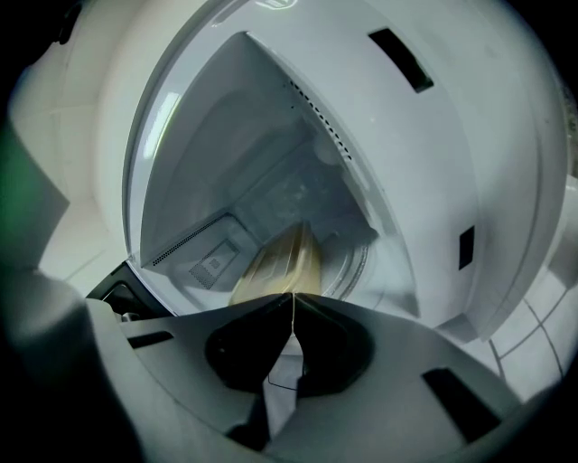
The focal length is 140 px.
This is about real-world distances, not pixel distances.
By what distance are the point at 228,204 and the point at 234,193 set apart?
0.05 meters

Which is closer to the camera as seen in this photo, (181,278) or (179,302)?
(179,302)

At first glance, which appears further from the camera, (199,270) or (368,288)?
(199,270)

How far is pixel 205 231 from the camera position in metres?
0.28

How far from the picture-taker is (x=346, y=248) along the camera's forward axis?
17.3 centimetres

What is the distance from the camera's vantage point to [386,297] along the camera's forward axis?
3.63 inches

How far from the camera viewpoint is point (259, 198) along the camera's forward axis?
1.133ft

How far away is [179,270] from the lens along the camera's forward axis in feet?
0.66

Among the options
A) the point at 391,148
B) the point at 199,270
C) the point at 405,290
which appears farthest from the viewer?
the point at 199,270

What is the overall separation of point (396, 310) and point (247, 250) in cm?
35.7

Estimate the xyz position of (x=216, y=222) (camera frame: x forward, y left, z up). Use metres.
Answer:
(0.312, 0.187, 0.016)

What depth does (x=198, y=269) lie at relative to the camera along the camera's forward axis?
0.24 meters

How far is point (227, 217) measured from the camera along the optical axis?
0.35 meters

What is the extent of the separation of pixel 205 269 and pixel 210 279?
0.02m

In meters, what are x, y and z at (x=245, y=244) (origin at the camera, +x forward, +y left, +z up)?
(0.373, 0.132, -0.046)

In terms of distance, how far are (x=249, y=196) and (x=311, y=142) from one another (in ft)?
0.66

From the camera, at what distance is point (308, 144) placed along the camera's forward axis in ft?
0.85

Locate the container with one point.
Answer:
(282,264)
